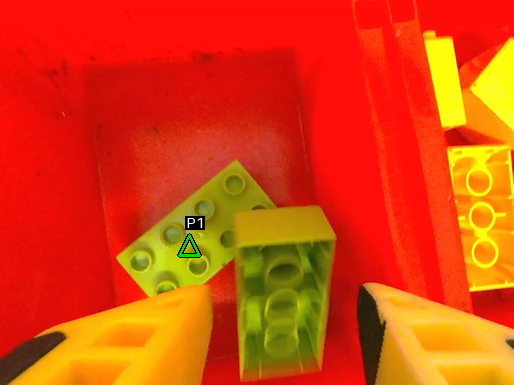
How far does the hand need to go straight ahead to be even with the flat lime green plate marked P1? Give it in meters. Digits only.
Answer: 0.044
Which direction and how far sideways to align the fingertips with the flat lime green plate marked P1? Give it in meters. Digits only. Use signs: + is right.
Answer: -0.037
